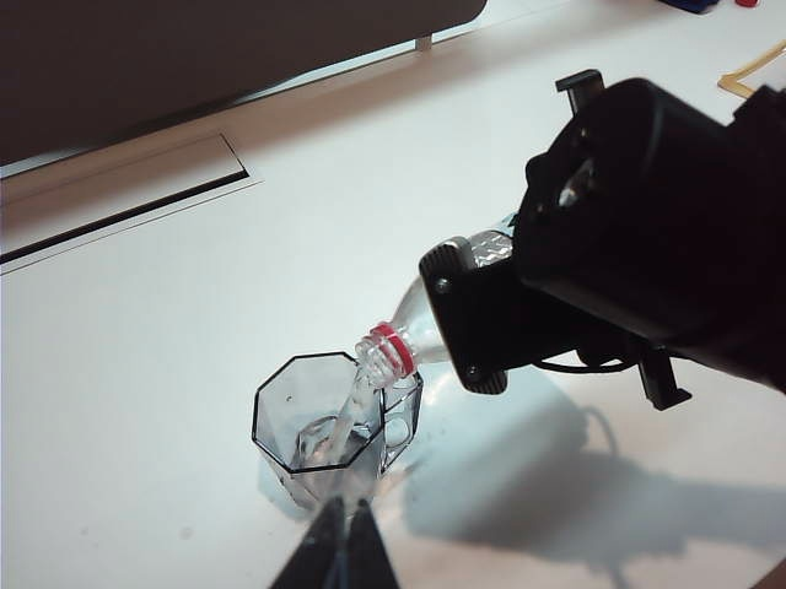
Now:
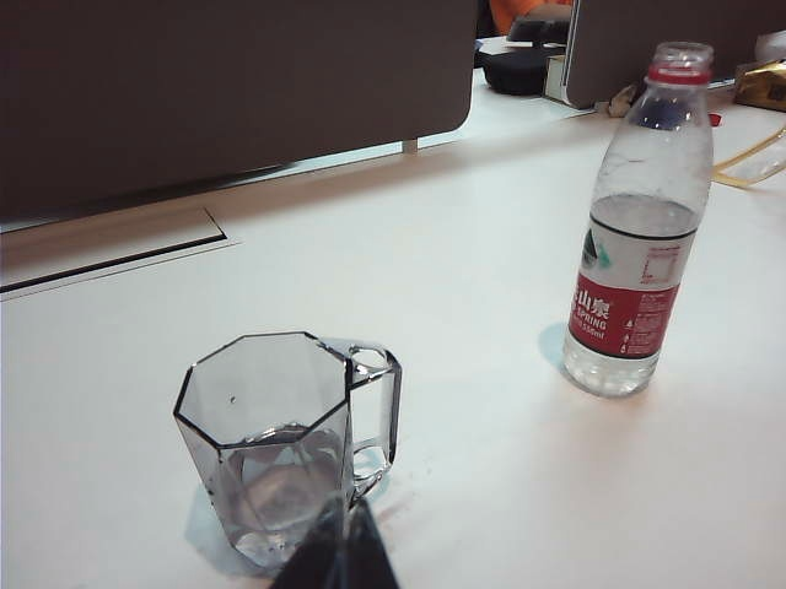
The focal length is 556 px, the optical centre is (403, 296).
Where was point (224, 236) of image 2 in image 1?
[245, 172]
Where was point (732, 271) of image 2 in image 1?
hidden
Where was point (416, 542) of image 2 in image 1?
[434, 494]
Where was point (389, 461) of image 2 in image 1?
[412, 433]
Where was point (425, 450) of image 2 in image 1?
[440, 412]
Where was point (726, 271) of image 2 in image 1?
hidden
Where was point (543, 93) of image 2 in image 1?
out of view
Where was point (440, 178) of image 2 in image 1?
[455, 88]
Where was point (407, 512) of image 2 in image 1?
[425, 467]
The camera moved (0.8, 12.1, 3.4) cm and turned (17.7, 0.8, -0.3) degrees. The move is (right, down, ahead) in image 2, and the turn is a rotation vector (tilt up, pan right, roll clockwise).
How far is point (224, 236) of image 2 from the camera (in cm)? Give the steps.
In image 1: (245, 172)
Lens distortion: small
Corrected for the turn = (245, 172) rotated by (-17.7, -0.8, 0.3) degrees = (240, 345)
Disparity in y = 345 - 236 = 109 px
Pixels from centre = 345 - 296 = 49 px
Depth = (focal length * move down - pixels from centre * move ahead) / disparity = (556 * 12.1 - 49 * 3.4) / 109 = (6727.6 - 166.6) / 109 = 6561 / 109 = 60.2 cm
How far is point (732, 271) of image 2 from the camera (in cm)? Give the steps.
In image 1: hidden, so can't triangulate
Estimated depth ~ 54.0 cm
